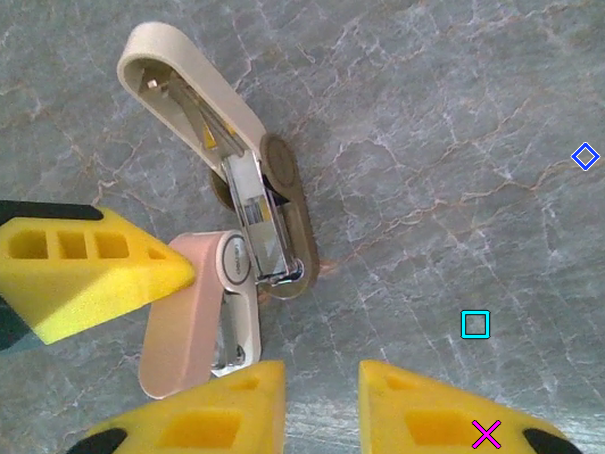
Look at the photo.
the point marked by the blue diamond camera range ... 6 inches
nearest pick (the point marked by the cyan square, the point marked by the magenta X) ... the point marked by the magenta X
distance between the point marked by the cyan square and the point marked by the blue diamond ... 3 inches
